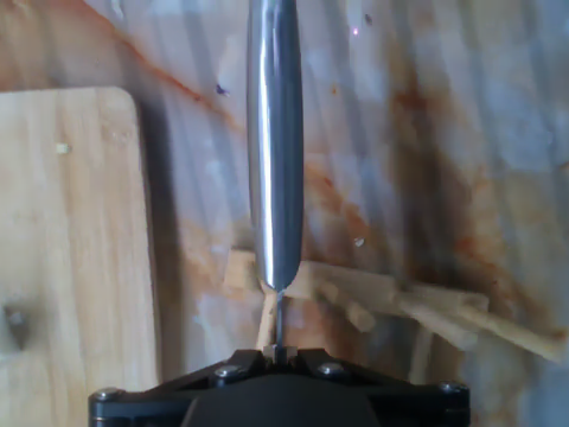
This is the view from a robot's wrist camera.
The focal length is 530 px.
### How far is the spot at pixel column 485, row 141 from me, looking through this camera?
32.8 cm

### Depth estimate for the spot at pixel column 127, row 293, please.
29.1 cm

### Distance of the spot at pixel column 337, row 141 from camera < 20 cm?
no

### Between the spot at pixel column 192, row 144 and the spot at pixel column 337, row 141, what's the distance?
8.4 cm

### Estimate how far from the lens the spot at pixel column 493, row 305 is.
33.6 cm

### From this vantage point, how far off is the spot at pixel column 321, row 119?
31.4 cm

